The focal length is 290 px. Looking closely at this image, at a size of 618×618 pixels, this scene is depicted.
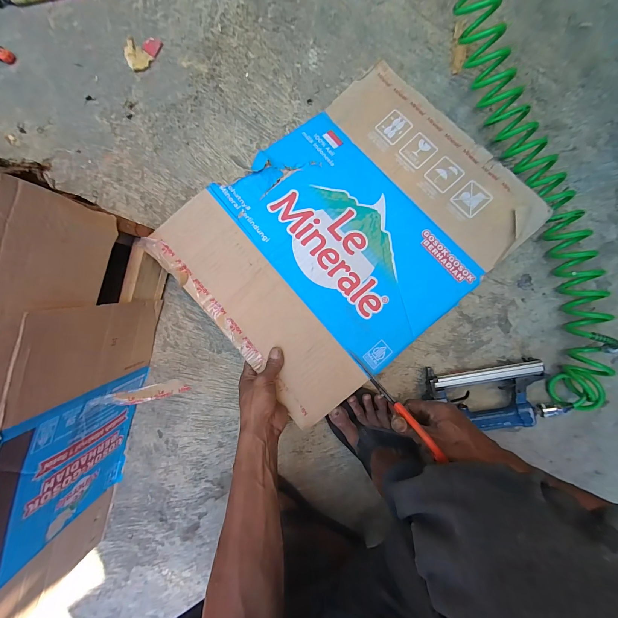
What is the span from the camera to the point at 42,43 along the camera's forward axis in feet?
1.908

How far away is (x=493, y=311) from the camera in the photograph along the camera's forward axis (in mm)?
518

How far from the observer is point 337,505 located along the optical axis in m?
0.556

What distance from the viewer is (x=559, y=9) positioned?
0.469 metres

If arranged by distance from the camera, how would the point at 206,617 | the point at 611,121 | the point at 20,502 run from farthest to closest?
1. the point at 611,121
2. the point at 20,502
3. the point at 206,617

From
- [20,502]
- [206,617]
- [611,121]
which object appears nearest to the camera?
[206,617]

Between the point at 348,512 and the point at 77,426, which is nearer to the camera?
the point at 77,426

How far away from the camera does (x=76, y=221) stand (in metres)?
0.334

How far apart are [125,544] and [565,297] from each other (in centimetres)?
96.3

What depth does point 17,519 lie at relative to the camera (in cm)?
37.3

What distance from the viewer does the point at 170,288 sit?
0.571 meters

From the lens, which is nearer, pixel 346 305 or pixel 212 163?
pixel 346 305

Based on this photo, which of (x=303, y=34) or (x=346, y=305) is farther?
(x=303, y=34)

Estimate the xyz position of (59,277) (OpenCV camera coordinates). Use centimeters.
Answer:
(-28.3, -3.5, 32.9)

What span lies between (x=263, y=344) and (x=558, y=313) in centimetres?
51.1

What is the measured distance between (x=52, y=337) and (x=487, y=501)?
1.497 ft

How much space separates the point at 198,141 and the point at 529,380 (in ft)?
2.398

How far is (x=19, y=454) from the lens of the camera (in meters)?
0.345

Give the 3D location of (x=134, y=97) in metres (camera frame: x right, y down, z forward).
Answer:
(-0.340, -0.414, 0.567)

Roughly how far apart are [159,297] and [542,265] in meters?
0.697

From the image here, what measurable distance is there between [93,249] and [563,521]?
499 mm

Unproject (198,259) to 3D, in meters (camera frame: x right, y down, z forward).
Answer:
(-0.180, -0.082, 0.475)

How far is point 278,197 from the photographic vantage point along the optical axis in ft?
1.599
